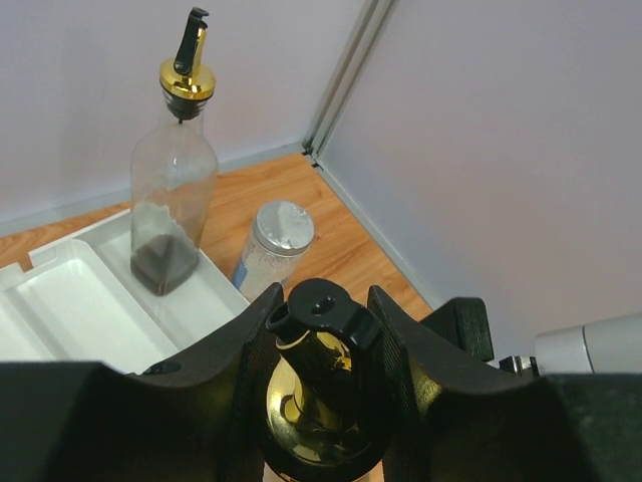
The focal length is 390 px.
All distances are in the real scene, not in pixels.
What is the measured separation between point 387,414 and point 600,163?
1.485 feet

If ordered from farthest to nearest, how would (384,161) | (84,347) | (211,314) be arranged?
(384,161), (211,314), (84,347)

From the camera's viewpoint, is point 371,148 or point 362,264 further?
point 371,148

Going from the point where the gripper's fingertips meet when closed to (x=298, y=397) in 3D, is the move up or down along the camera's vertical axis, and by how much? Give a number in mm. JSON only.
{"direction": "down", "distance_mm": 17}

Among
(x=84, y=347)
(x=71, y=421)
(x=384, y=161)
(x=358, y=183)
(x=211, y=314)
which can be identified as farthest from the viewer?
(x=358, y=183)

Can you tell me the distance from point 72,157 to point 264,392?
432mm

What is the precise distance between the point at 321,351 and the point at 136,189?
0.925ft

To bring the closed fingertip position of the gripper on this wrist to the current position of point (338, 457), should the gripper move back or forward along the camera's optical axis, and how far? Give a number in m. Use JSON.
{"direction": "back", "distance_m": 0.059}

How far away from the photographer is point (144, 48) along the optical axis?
0.372 metres

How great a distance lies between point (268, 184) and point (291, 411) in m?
0.518

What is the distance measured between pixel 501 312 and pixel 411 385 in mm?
565

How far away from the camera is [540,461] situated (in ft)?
0.118

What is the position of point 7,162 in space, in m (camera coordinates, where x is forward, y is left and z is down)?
(0.376, 0.311, -0.080)

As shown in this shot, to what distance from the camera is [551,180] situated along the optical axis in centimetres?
46.4

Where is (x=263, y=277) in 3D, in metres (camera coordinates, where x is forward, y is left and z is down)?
(0.392, 0.064, 0.034)

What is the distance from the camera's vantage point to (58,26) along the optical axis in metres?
0.312

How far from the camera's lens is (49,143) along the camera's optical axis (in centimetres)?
38.8

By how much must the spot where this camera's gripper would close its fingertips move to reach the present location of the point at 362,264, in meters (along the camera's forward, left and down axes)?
(0.424, -0.052, 0.010)

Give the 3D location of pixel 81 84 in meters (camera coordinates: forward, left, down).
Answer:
(0.361, 0.230, -0.149)

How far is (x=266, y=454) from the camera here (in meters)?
0.093

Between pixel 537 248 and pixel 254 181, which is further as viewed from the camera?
pixel 254 181

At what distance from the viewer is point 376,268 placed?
58.0 centimetres

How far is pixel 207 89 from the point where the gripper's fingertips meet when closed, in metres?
0.179

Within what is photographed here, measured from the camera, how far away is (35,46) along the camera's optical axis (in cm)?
31.2

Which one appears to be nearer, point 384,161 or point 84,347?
point 84,347

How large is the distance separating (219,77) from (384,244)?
36.7 centimetres

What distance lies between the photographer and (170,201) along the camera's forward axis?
31.4 centimetres
